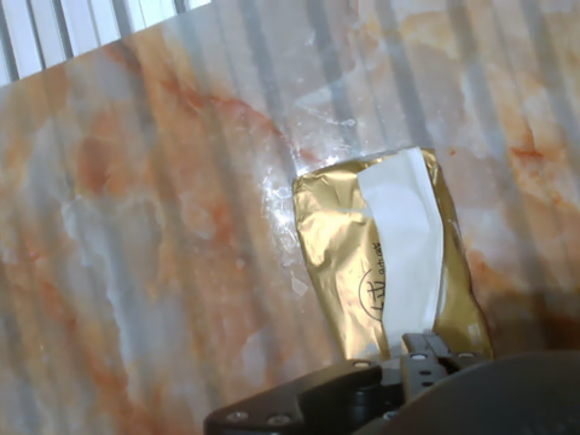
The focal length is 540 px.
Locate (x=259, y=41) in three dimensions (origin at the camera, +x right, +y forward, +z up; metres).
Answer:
(-0.021, 0.384, 0.122)

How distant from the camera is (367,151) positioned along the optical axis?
0.366 meters

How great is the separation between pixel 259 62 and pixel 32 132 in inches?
6.92

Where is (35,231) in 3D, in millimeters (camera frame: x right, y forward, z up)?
(-183, 412, -10)

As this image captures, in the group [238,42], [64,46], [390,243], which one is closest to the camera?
[390,243]

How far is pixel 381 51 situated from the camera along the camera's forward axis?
36.7cm

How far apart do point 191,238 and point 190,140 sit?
0.069 metres

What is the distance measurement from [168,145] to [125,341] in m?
0.141

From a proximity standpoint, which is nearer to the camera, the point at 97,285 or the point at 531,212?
the point at 531,212

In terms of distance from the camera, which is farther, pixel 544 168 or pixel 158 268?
pixel 158 268

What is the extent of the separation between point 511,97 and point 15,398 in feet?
1.324

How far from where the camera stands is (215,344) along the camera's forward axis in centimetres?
38.1

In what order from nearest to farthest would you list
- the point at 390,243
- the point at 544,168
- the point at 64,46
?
1. the point at 390,243
2. the point at 544,168
3. the point at 64,46

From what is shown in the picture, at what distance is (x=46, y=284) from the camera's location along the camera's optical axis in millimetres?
408

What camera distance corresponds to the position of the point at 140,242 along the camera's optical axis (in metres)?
0.396

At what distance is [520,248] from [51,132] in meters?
0.338

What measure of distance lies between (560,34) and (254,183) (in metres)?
0.223

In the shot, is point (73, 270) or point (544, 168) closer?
point (544, 168)

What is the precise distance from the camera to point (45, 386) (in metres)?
0.404

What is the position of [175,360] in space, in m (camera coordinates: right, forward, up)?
(-0.079, 0.386, -0.099)

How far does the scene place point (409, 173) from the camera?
0.287m

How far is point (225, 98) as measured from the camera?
1.271ft

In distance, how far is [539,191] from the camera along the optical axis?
342mm
